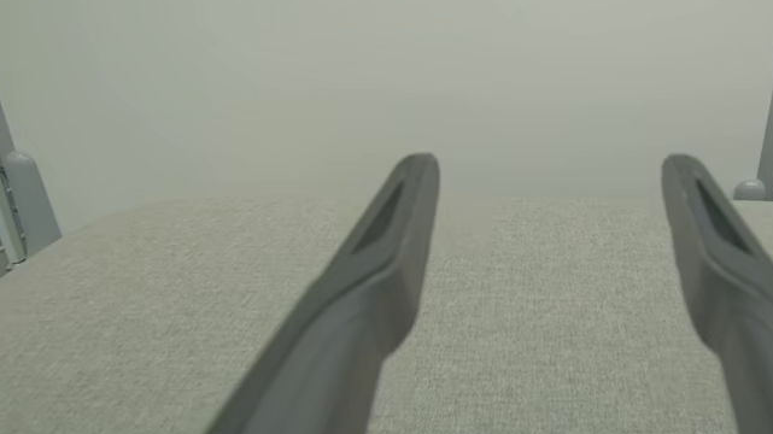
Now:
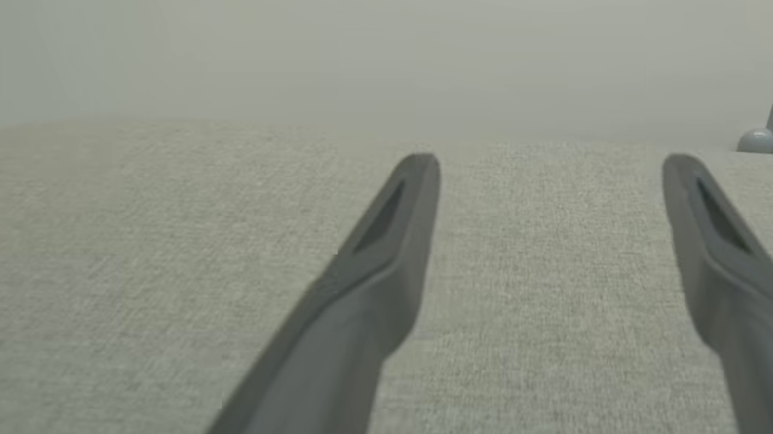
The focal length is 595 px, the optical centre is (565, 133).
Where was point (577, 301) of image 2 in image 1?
[583, 311]
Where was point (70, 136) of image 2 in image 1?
[195, 211]
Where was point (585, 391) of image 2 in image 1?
[589, 366]
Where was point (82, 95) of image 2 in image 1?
[165, 178]
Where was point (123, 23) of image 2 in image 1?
[203, 115]
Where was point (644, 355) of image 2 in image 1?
[631, 343]
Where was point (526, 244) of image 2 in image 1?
[546, 274]
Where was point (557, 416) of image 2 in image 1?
[570, 382]
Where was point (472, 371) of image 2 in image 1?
[512, 357]
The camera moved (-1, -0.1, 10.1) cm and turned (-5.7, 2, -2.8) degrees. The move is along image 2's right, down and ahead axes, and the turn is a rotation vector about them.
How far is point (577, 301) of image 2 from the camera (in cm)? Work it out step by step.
Match in image 1: (583, 311)
Lens distortion: small
With the camera's turn undone = (583, 311) rotated by (5.7, -2, 2.8) degrees = (555, 248)
Shift in y = 248 - 301 = -53 px
Pixels from centre = 248 - 133 = 115 px
Depth = (focal length * move down - pixels from centre * move ahead) / shift = (595 * (-0.1) - 115 * 10.1) / (-53) = (-59.5 - 1161.5) / (-53) = -1221 / (-53) = 23.0 cm
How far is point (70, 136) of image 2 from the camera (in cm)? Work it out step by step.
Match in image 1: (195, 211)
Lens distortion: too large to triangulate
Depth by eye: about 33.6 cm
